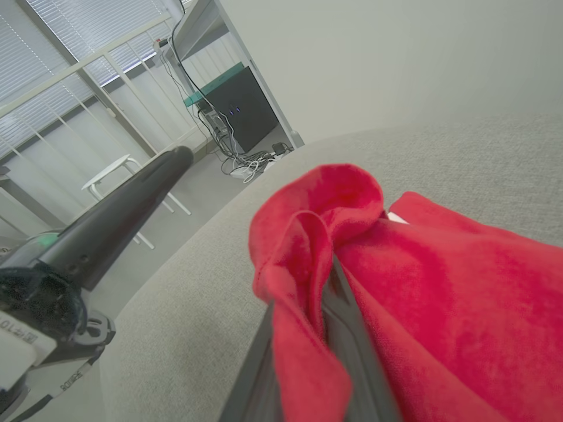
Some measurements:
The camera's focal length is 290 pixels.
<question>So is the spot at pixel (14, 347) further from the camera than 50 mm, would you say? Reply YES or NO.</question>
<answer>YES</answer>
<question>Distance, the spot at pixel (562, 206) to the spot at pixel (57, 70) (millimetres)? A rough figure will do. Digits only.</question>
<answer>3139</answer>
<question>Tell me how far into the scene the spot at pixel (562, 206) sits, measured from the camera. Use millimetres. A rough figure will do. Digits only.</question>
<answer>152</answer>
